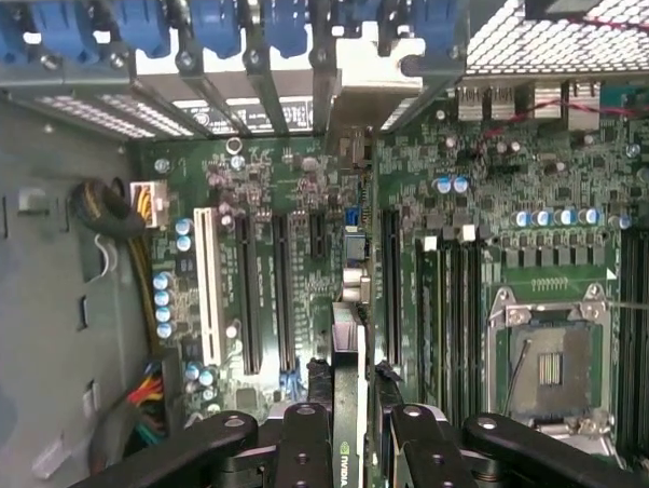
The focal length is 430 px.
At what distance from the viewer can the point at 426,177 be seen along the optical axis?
24.2cm

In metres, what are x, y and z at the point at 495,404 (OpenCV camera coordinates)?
(0.103, 0.097, 0.252)

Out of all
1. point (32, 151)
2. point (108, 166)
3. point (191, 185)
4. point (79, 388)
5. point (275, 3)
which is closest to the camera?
point (275, 3)

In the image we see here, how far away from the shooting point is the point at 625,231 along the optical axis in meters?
0.245

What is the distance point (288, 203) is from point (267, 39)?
12.7 centimetres

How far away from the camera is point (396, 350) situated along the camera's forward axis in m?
0.246

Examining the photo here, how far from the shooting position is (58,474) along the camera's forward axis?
16.2 centimetres

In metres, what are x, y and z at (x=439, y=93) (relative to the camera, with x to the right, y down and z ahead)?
(0.042, -0.055, 0.155)

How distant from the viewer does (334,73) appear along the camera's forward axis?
134 mm

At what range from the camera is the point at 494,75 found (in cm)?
20.4

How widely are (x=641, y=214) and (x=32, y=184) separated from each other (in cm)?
30.4

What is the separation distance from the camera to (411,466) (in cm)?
8.0

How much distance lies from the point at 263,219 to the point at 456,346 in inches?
5.30

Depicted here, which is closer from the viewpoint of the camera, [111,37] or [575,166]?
[111,37]

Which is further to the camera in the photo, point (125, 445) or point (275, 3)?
point (125, 445)

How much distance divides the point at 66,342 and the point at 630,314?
0.298 m

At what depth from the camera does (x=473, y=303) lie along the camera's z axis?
246 millimetres

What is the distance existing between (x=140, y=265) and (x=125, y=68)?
5.10 inches

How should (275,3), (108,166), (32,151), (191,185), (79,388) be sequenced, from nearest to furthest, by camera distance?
1. (275,3)
2. (32,151)
3. (79,388)
4. (108,166)
5. (191,185)

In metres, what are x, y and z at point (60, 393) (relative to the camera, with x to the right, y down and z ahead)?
(-0.104, 0.059, 0.167)

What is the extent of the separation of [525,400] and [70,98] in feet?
0.899

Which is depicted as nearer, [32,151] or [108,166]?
[32,151]

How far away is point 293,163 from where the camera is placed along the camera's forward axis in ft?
0.785
